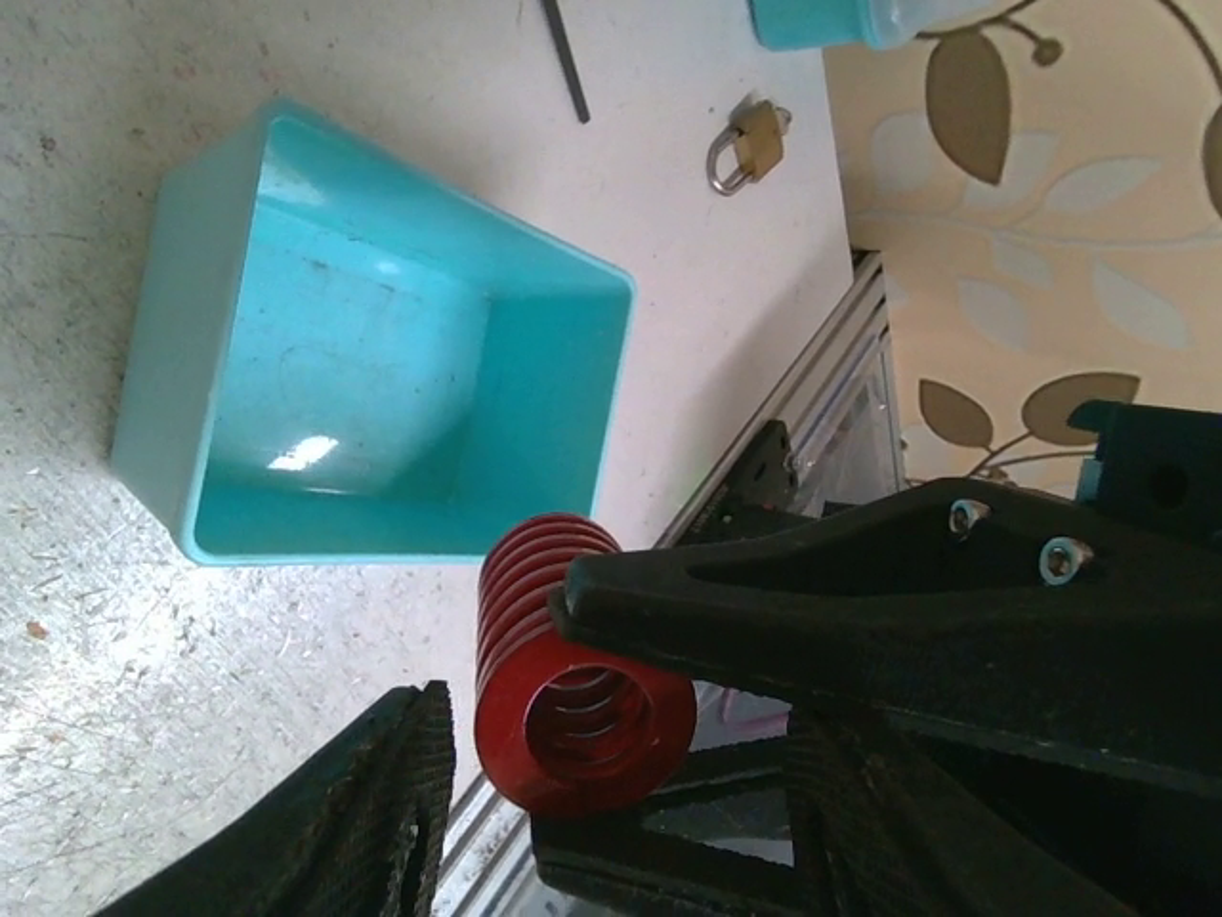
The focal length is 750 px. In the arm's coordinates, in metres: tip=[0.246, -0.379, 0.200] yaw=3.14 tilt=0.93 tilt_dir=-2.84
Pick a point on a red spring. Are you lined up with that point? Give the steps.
Red spring: at (583, 730)
Going straight down, the gripper lands at: (628, 729)
Error right in the image ≈ -0.004 m
Error up in the image ≈ 0.001 m
Image right, in the arm's axes = (cos(yaw), sin(yaw)) = (cos(3.14), sin(3.14)) = (-1.000, 0.002)
Image up, in the arm's axes = (-sin(yaw), cos(yaw)) = (-0.002, -1.000)
Move = error right × image right + error up × image up = -0.004 × (-1.000, 0.002) + 0.001 × (-0.002, -1.000) = (0.004, -0.001) m
New position = tip + move = (0.246, -0.379) + (0.004, -0.001) = (0.250, -0.380) m
Length of the move = √(0.004² + (-0.001)²) = 0.004 m
Lined up (within 0.02 m)? 0.004 < 0.02, so yes
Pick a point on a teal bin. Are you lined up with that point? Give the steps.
Teal bin: at (375, 363)
Going straight down, the gripper lands at: (628, 729)
Error right in the image ≈ 0.091 m, ignoring height (the point only appears left of the landing spot because of the viewpoint)
Error up in the image ≈ 0.036 m
Image right, in the arm's axes = (cos(yaw), sin(yaw)) = (cos(3.14), sin(3.14)) = (-1.000, 0.002)
Image up, in the arm's axes = (-sin(yaw), cos(yaw)) = (-0.002, -1.000)
Move = error right × image right + error up × image up = 0.091 × (-1.000, 0.002) + 0.036 × (-0.002, -1.000) = (-0.091, -0.036) m
New position = tip + move = (0.246, -0.379) + (-0.091, -0.036) = (0.155, -0.415) m
Length of the move = √((-0.091)² + (-0.036)²) = 0.098 m
Lined up (within 0.02 m)? 0.098 ≥ 0.02, so no
